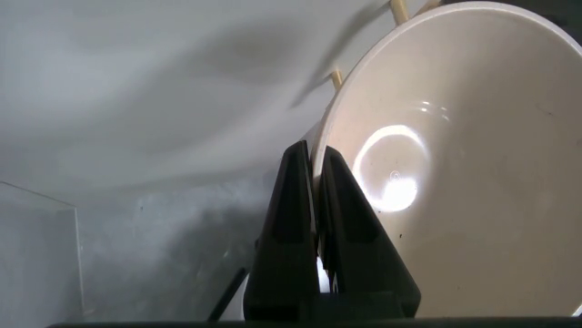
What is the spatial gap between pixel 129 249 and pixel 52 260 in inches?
6.89

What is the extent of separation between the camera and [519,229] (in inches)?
6.24

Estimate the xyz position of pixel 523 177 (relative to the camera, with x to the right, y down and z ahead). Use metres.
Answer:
(0.129, 0.005, 0.162)

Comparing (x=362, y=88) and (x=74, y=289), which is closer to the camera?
(x=362, y=88)

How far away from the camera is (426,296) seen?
0.16m

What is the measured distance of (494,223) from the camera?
166 mm

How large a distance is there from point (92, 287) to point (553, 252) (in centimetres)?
80.6

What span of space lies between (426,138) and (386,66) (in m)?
0.06

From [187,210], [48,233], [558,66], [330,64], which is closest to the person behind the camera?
[558,66]

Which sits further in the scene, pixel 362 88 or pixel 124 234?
pixel 124 234

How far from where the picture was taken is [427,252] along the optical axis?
0.565 feet

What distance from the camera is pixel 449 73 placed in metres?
0.15

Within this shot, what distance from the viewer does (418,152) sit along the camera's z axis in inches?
6.86

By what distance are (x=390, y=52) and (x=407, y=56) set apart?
0.043ft

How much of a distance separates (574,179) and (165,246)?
761 millimetres

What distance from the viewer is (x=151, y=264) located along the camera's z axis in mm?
710

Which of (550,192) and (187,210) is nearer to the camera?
(550,192)

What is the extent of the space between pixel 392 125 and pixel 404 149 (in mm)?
17

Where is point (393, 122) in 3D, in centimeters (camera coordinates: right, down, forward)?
(5.8, -2.6, 16.5)

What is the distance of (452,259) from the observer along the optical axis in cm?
16.7

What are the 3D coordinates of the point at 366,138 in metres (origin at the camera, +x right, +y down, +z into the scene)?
(0.042, -0.017, 0.162)

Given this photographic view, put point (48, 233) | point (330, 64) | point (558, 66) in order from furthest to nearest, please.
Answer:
point (48, 233) > point (330, 64) > point (558, 66)

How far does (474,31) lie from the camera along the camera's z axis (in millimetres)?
129
